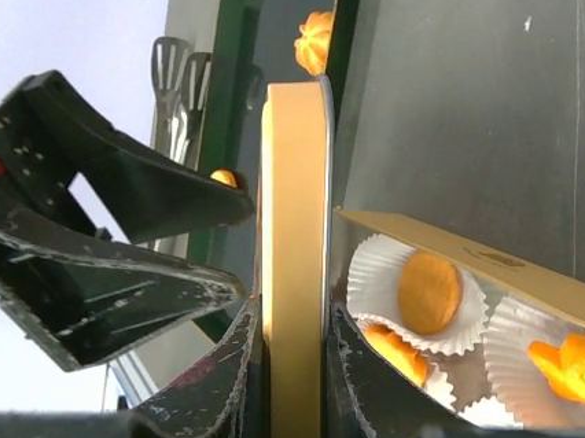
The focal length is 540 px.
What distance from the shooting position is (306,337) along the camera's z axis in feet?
0.35

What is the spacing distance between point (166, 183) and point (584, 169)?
19.7 centimetres

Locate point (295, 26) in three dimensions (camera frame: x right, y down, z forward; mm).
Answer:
(3, -147, 417)

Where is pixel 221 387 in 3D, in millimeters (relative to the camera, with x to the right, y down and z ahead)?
(-11, 27, 85)

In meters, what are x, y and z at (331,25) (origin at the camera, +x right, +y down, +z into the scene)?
(0.025, -0.121, 0.339)

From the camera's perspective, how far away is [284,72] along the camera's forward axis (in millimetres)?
426

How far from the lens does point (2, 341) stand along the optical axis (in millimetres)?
726

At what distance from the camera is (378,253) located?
0.29 metres

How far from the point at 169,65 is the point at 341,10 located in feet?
0.93

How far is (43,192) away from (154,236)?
67 millimetres

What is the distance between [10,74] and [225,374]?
2.186ft

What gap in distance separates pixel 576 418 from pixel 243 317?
0.519 ft

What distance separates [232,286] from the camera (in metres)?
0.23

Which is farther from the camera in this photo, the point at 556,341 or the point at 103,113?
the point at 103,113

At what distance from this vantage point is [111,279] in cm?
22.8

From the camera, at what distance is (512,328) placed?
0.744ft

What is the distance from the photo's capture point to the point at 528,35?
24.6 cm

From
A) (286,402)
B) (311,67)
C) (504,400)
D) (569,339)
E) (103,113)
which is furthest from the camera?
(103,113)

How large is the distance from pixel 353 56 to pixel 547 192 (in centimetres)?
17.0

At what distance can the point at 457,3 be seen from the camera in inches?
11.13

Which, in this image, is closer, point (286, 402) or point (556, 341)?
point (286, 402)

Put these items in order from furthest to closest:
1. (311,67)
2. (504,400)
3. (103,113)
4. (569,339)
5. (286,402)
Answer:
1. (103,113)
2. (311,67)
3. (504,400)
4. (569,339)
5. (286,402)

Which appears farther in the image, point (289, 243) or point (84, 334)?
point (84, 334)
